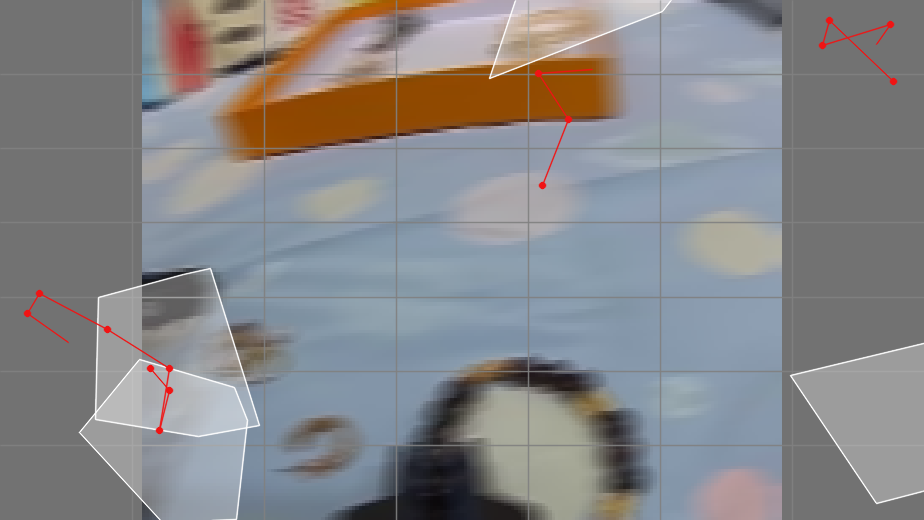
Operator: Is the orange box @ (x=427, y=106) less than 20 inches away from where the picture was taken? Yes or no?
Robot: Yes.
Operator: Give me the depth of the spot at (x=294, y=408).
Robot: Somewhere near 6.1 inches.
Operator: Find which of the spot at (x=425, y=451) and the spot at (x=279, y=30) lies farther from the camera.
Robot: Probably the spot at (x=279, y=30).
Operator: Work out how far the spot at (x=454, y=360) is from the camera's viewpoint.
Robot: Roughly 6.2 inches from the viewpoint.
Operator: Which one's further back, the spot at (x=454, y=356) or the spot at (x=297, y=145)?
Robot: I'd go with the spot at (x=297, y=145).
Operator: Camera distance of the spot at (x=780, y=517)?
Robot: Close to 4.0 inches.
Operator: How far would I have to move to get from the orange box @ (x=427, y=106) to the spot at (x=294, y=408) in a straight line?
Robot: It's about 6.4 inches.
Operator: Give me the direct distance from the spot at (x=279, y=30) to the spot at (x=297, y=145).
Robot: My estimate is 10.5 inches.
